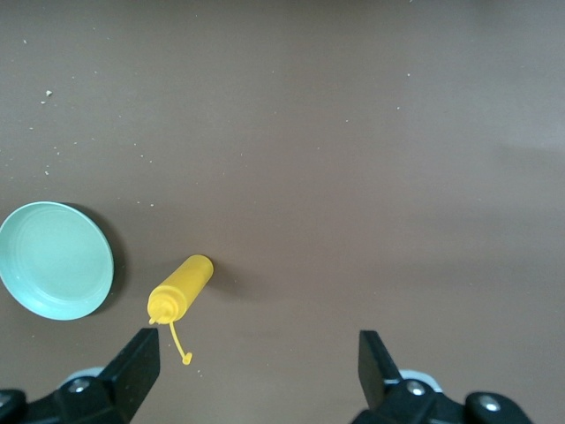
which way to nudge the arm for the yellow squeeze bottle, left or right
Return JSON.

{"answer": "left"}

